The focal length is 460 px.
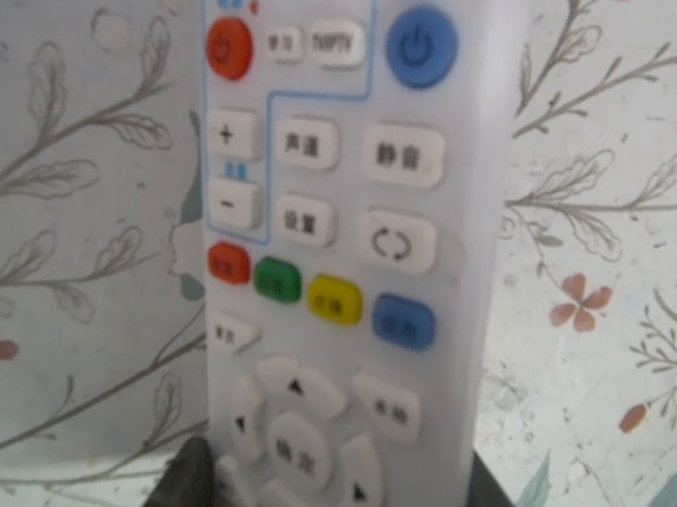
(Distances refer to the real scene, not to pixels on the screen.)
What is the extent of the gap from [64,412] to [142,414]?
1.6 cm

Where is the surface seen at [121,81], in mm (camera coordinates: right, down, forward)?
(-40, -30, 81)

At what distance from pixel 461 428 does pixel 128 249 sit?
0.07 metres

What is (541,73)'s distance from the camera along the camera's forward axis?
0.09 meters

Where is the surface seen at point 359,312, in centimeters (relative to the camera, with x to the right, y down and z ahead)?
(0.3, 0.7, 6.6)

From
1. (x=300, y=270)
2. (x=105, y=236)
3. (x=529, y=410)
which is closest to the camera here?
(x=300, y=270)

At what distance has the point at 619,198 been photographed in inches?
4.01

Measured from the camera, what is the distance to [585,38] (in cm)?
8.9

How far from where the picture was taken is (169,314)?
0.319ft

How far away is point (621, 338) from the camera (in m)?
0.11

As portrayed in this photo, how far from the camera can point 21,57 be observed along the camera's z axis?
7.7 cm

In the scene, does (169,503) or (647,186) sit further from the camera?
(647,186)

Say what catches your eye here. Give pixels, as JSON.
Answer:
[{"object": "remote control", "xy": [338, 220]}]

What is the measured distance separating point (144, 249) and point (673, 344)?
0.411ft

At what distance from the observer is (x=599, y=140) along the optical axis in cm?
9.7

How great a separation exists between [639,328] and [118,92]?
12.5cm

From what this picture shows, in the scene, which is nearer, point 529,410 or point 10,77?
point 10,77

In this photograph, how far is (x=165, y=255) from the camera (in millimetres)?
93
